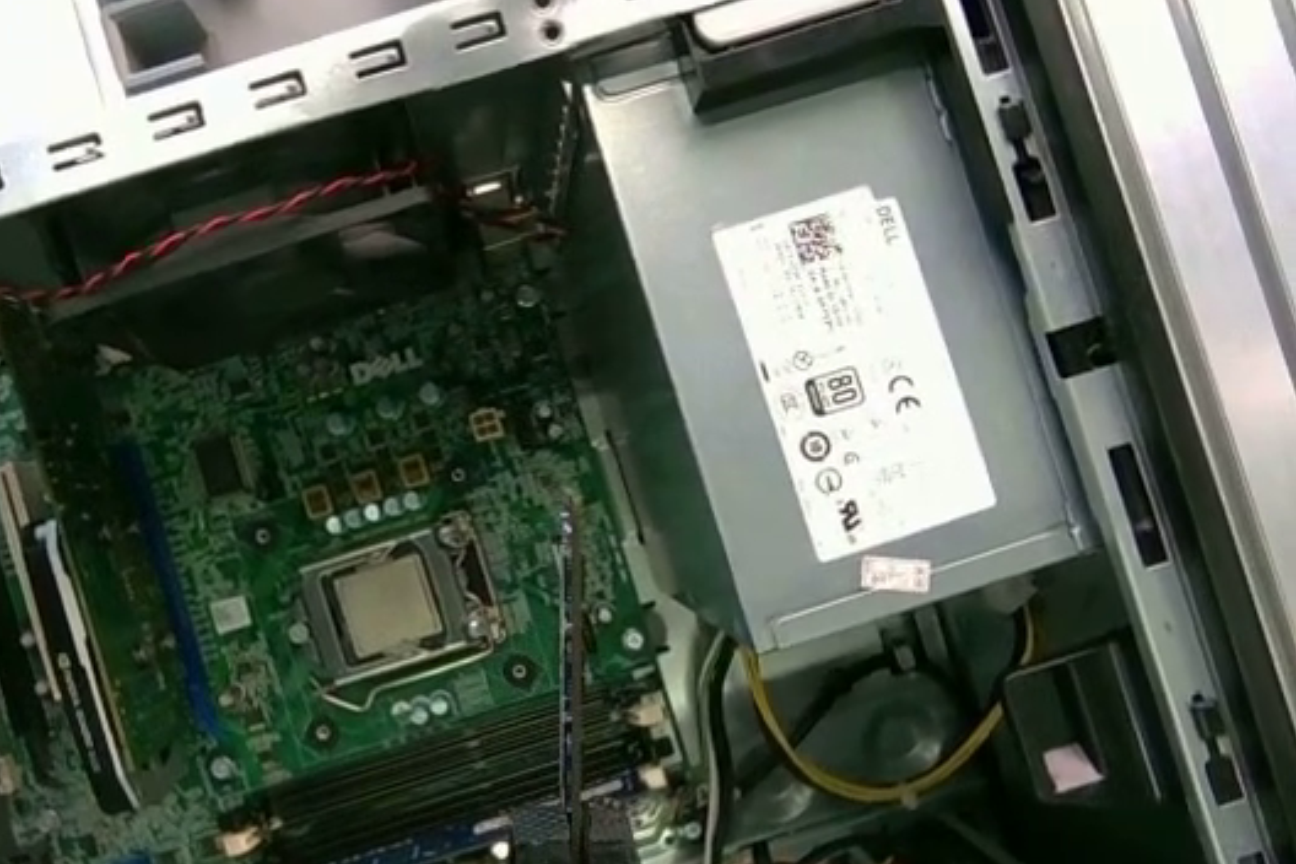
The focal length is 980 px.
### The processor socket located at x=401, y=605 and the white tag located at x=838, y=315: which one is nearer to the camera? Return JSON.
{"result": "white tag"}

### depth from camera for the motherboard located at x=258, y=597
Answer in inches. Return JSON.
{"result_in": 14.0}

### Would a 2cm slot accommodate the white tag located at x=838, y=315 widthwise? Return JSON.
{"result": false}

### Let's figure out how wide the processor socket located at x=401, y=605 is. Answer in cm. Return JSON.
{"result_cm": 6.8}

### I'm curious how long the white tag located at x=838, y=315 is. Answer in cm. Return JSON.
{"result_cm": 7.7}

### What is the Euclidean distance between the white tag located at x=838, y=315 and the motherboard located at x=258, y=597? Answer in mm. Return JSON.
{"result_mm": 230}

